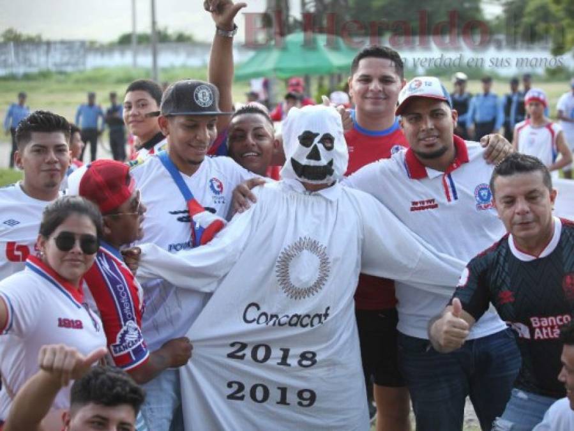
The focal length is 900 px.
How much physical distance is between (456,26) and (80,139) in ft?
76.0

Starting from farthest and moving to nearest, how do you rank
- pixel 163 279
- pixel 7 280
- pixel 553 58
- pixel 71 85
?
pixel 71 85
pixel 553 58
pixel 163 279
pixel 7 280

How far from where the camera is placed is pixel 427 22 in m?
36.5

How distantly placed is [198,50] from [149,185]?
33.5 metres

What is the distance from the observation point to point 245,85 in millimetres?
42469

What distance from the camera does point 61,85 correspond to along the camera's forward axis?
98.6 feet

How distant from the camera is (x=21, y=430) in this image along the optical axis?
3420 millimetres

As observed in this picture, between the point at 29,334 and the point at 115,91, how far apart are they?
2783 cm

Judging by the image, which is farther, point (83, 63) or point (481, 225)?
point (83, 63)

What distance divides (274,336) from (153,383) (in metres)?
0.65

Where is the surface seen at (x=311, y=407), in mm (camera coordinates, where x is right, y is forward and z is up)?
(127, 4559, -978)

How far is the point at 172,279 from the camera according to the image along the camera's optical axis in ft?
14.3

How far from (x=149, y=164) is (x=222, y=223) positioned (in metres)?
0.54

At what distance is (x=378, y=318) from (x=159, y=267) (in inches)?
61.8

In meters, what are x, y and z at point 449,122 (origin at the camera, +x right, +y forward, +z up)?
(0.91, 5.00, 0.52)

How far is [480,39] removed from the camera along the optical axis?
28.3 m

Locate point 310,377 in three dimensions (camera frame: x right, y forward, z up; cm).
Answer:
(12, 455, -82)

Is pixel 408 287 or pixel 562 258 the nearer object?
pixel 562 258

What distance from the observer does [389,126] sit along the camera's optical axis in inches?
222

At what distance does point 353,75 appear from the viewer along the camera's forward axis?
227 inches

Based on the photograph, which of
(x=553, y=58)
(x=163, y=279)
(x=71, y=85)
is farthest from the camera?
(x=71, y=85)

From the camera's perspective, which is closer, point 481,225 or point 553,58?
point 481,225

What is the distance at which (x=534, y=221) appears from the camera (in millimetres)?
4215
